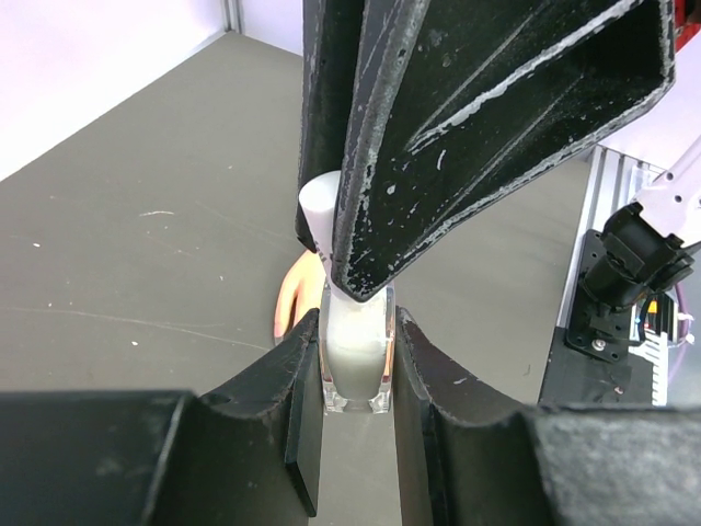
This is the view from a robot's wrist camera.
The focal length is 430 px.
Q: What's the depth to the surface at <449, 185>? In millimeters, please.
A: Depth: 92 mm.
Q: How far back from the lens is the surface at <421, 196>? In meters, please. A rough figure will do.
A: About 0.09 m from the camera.
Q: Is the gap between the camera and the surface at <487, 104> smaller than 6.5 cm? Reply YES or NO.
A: NO
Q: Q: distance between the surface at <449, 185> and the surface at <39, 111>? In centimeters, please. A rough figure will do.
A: It comes to 70 cm.
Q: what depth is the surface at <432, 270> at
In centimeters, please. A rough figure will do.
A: Its depth is about 54 cm.
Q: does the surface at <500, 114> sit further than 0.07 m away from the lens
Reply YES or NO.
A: YES
